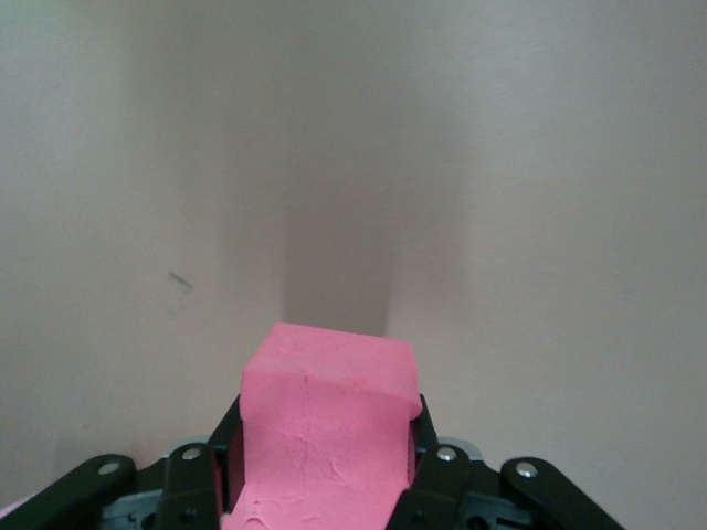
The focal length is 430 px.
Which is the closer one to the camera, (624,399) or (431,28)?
(624,399)

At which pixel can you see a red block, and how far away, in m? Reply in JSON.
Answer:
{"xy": [330, 436], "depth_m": 0.137}

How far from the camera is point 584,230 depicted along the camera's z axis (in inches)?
9.25

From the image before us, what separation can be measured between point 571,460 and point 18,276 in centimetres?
37.5

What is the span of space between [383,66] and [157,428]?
270 millimetres

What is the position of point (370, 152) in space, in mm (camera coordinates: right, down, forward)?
(8, -71, 259)

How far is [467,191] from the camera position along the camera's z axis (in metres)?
0.247

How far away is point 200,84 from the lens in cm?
28.1

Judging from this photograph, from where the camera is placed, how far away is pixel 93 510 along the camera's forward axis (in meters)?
0.098

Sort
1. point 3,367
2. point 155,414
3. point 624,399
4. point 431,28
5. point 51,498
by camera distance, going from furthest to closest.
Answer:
point 3,367, point 155,414, point 431,28, point 624,399, point 51,498

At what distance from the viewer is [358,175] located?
259 mm

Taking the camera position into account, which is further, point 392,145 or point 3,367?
point 3,367

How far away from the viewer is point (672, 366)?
22.4cm

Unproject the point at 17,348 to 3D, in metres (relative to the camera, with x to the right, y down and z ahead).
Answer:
(-0.237, 0.055, 0.296)

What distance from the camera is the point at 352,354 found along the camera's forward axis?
157mm

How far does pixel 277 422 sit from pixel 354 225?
5.69 inches

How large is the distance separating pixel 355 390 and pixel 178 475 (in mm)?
55

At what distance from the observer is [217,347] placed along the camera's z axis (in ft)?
0.888
